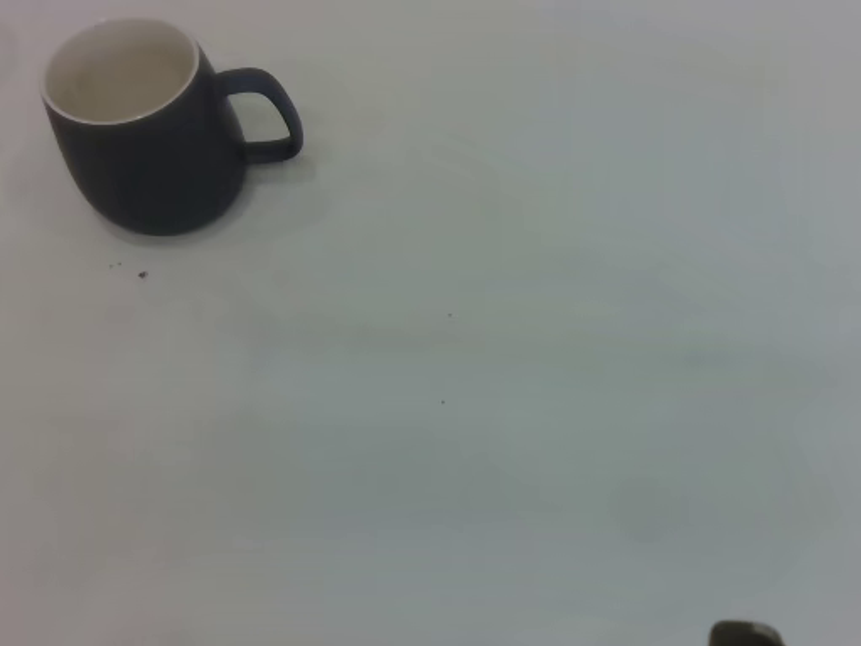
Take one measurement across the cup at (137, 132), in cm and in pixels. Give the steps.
Actual size: about 9.5 cm
Endpoints: (77, 181), (215, 70)
Size in pixels = sqrt((215 - 77)^2 + (181 - 70)^2) = 177 px
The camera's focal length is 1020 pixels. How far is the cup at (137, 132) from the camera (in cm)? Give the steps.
Depth = focal length * actual size / size in pixels = 1020 * 9.5 / 177 = 54.7 cm
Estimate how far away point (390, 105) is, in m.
0.613
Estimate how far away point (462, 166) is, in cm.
59.1
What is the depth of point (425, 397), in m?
0.522
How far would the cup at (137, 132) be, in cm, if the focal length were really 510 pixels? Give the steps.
Depth = focal length * actual size / size in pixels = 510 * 9.5 / 177 = 27.4 cm
